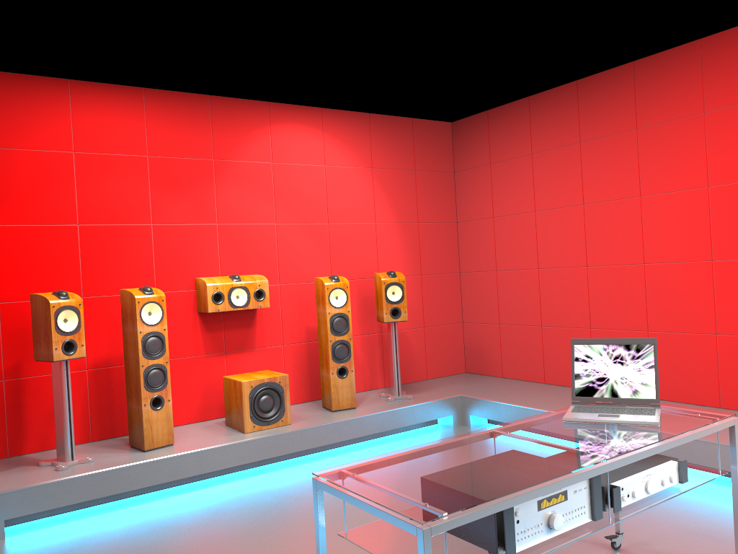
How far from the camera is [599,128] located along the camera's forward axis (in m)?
4.99

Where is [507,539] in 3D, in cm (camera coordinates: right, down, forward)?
(38, 73, 176)

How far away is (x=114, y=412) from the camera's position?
177 inches

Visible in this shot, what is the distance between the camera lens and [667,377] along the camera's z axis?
4633 mm

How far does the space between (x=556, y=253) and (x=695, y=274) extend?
1190mm

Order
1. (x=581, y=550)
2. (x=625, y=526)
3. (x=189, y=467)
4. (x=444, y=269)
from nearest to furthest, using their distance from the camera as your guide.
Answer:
(x=581, y=550) < (x=625, y=526) < (x=189, y=467) < (x=444, y=269)

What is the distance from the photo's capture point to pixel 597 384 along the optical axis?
2.65 m

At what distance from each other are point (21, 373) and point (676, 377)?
449 cm

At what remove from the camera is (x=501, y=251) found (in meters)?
5.90

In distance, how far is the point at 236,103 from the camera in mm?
5075

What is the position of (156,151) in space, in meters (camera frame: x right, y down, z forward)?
(-1.57, -0.93, 4.71)

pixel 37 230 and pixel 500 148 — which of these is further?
pixel 500 148

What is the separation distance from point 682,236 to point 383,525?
134 inches

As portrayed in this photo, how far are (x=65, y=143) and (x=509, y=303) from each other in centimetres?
385

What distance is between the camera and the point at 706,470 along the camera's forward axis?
2434 mm

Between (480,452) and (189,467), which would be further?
(189,467)

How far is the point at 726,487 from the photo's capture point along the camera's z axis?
139 inches

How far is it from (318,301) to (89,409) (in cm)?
181

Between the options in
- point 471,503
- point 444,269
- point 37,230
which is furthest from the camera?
point 444,269

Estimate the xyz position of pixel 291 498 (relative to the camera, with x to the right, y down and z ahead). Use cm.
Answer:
(-46, 131, 379)

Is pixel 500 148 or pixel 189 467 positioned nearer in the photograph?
pixel 189 467

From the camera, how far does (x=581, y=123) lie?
5113mm

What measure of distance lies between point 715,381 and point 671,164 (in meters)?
1.54
